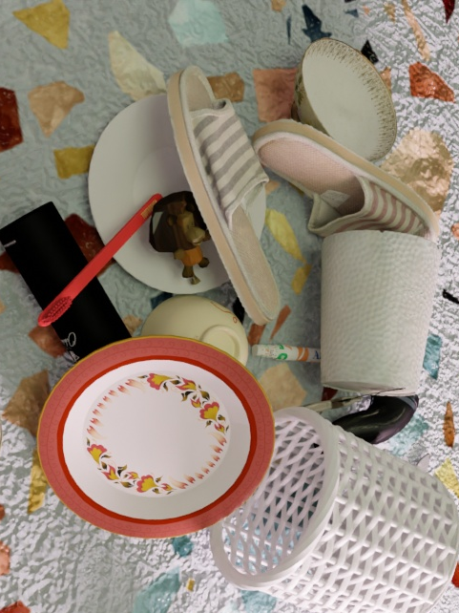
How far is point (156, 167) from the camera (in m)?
0.917
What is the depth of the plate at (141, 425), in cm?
85.3
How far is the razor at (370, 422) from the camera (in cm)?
102.4
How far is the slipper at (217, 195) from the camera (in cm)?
89.4
